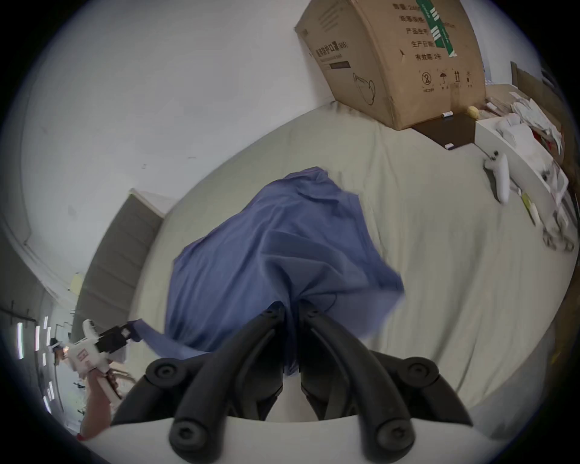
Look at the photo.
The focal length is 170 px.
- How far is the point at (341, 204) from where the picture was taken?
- around 29.4 cm
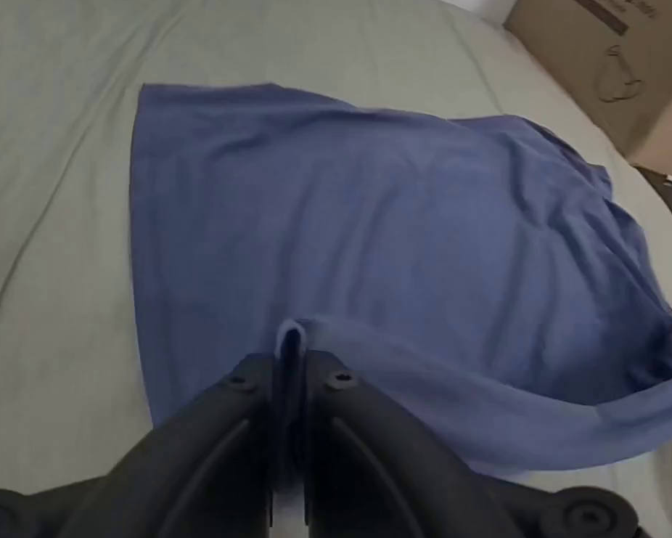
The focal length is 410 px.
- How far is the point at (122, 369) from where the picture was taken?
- around 21.0 cm
